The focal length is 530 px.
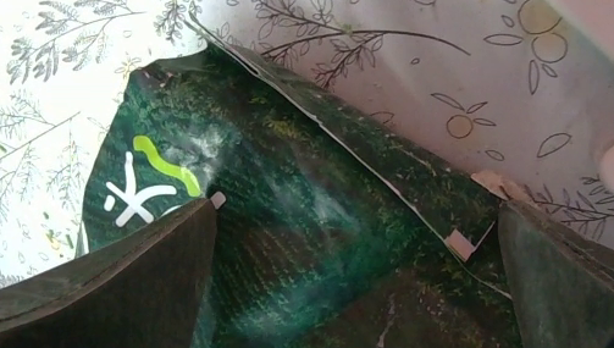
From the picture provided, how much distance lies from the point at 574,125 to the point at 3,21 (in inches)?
10.83

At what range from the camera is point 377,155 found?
14.7 centimetres

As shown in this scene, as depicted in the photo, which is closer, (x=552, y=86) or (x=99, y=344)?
(x=99, y=344)

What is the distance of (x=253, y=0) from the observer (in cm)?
19.5

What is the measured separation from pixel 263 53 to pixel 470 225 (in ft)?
0.340

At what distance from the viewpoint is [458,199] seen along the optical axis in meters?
0.142

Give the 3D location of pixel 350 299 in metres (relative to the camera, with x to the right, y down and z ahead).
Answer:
(0.013, 0.035, 0.148)

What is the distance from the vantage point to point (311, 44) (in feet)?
0.614

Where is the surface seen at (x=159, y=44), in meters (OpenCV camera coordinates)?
(-0.062, -0.055, 0.227)

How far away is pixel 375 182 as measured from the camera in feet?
0.475

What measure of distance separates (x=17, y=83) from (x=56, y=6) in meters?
0.058

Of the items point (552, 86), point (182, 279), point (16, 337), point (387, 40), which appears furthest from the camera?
point (387, 40)

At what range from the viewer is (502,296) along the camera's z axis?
136 mm

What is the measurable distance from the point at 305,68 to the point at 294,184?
2.39 inches

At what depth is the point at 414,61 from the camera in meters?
0.168

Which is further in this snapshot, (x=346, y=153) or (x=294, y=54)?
(x=294, y=54)

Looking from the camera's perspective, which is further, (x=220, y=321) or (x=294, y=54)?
(x=294, y=54)

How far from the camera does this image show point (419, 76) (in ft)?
0.554

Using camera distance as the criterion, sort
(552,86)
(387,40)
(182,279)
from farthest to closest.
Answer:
(387,40)
(552,86)
(182,279)

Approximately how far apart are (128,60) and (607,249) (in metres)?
0.207

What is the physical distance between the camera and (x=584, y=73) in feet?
0.465

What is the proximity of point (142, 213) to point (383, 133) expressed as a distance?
7.8cm

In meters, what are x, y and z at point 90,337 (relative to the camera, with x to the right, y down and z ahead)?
(-0.033, 0.025, 0.087)
